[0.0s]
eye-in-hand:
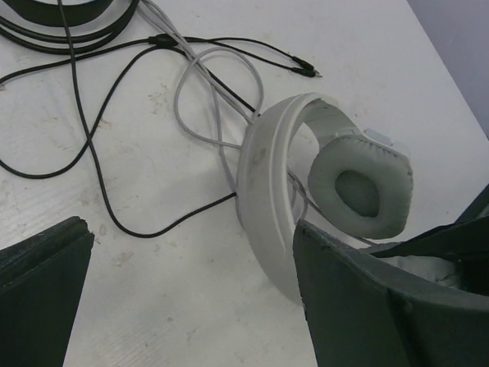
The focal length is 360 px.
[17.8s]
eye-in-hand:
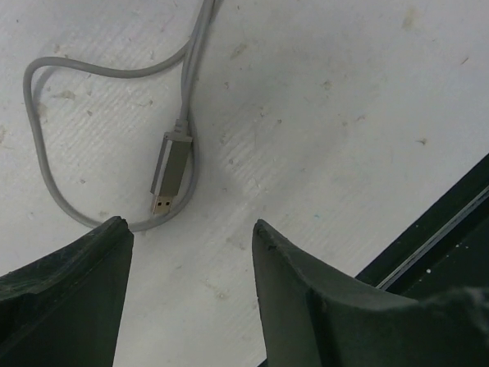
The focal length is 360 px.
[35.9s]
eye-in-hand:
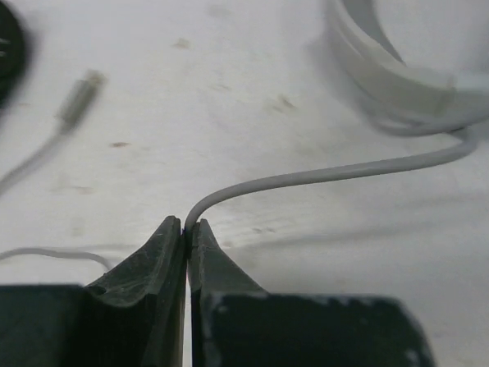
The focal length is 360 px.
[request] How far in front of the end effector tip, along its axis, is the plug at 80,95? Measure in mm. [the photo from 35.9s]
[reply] Estimated 147mm.
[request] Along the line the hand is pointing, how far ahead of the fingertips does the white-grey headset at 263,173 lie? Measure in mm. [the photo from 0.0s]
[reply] Around 76mm to go.
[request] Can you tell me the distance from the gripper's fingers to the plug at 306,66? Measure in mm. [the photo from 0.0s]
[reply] The gap is 399mm.
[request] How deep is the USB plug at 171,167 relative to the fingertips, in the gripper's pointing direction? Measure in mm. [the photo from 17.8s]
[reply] Roughly 53mm ahead of the tips.
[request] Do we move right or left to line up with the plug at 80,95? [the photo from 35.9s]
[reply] For the plug at 80,95, it's left.
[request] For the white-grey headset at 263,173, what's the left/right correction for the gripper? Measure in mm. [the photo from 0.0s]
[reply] It's 46mm to the right.
